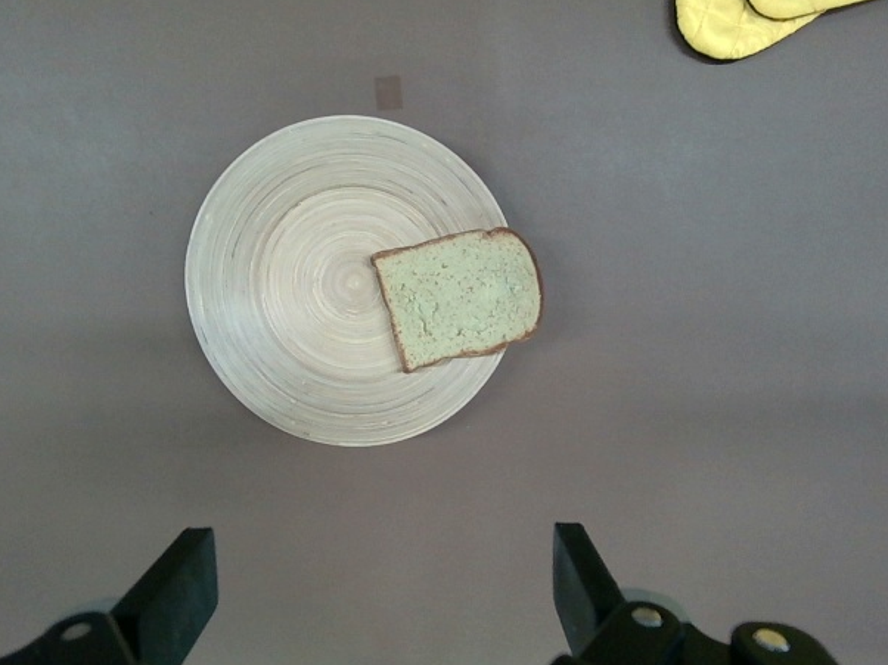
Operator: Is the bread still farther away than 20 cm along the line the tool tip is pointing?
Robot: yep
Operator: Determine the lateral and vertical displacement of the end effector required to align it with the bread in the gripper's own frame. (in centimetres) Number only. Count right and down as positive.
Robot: (4.5, -5.7)
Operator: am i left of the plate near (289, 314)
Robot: nope
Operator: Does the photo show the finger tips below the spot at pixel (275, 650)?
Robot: nope
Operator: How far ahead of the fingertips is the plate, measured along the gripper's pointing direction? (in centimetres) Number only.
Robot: 39.0
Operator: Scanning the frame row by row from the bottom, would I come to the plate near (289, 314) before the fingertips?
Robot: nope
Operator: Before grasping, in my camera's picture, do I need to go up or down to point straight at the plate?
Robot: up
